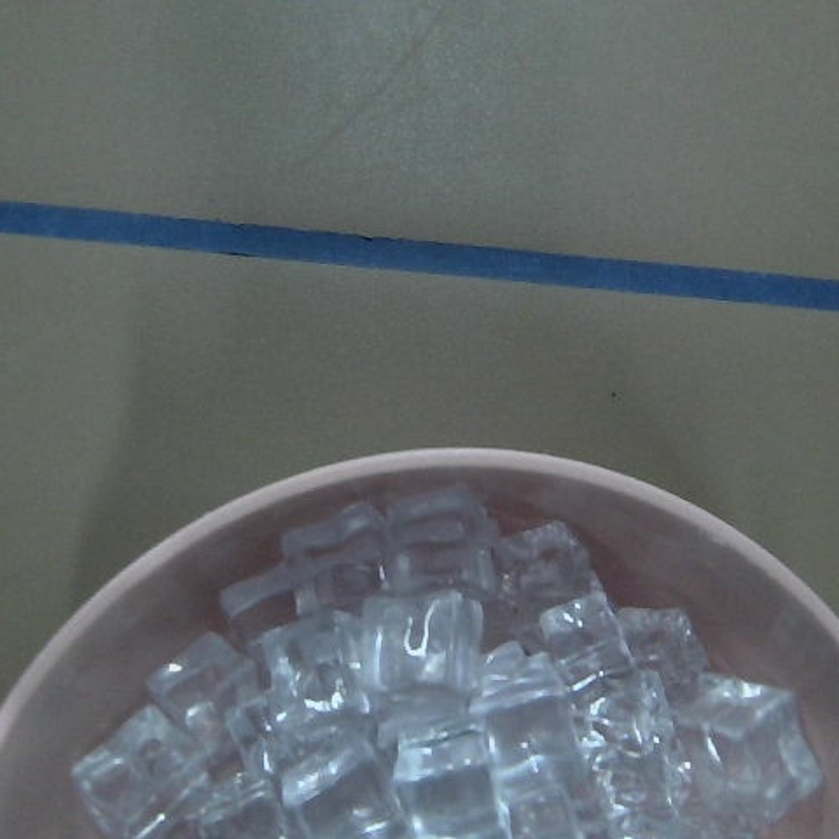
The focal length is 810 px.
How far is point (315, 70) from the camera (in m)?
0.26
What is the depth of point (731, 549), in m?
0.16
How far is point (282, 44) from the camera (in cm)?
25.5
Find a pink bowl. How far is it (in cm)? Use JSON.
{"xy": [663, 551], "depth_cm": 18.3}
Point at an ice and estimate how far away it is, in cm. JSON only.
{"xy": [339, 796], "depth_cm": 19.1}
